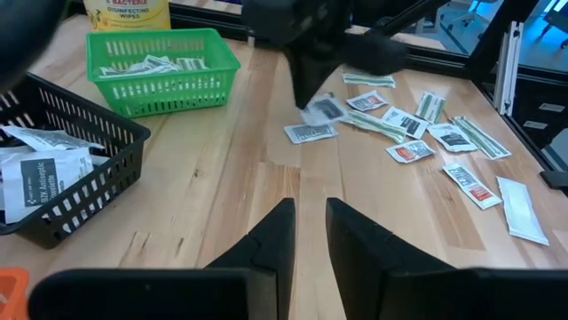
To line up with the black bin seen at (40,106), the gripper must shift left.
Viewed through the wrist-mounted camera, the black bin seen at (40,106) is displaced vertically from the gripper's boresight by 1.2cm up.
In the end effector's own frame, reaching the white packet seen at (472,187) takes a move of 20.1cm to the right, 8.1cm down and 20.0cm forward.
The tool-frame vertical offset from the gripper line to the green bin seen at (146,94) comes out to 1.9cm up.
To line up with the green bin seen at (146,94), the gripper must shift left.
